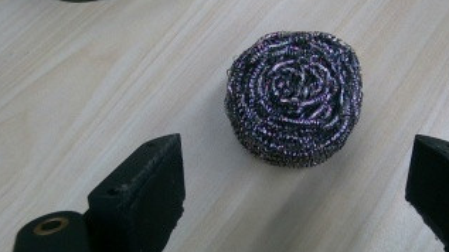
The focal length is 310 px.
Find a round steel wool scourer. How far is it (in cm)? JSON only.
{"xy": [295, 84], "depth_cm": 11.8}
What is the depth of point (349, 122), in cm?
11.8
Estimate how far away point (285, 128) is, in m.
0.116
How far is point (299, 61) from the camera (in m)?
0.122
